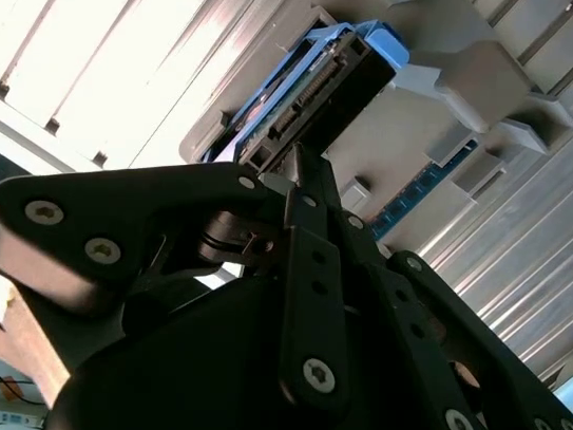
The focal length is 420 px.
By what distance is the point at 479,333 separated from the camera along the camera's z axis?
100 mm

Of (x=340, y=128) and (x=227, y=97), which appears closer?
(x=340, y=128)

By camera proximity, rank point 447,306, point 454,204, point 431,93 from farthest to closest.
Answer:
point 454,204 → point 431,93 → point 447,306

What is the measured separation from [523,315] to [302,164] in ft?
1.205

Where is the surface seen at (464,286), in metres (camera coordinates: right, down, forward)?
(0.165, 0.066, 0.391)

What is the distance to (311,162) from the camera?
0.152 m

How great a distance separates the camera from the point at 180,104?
0.301 m

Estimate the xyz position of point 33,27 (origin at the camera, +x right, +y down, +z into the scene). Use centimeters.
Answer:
(-17.1, -12.6, 27.1)

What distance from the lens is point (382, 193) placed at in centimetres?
33.8

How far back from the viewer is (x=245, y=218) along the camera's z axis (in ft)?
0.350

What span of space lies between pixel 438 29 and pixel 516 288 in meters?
0.252

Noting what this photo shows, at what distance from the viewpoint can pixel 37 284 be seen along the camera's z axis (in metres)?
0.070

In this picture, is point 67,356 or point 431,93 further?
point 431,93

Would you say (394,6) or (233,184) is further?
(394,6)

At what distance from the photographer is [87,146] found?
1.008 ft

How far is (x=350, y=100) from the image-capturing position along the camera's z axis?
0.519ft

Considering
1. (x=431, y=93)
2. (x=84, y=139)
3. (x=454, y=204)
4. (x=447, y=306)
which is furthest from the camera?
(x=454, y=204)

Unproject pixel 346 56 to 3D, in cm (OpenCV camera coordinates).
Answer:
(2.2, -5.8, 15.3)

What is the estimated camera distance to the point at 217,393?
0.207ft

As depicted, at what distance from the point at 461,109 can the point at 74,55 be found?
0.831 feet

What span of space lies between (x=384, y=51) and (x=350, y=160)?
7.09 inches

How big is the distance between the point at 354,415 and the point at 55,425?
44 millimetres

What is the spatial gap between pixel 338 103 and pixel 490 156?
0.214 metres
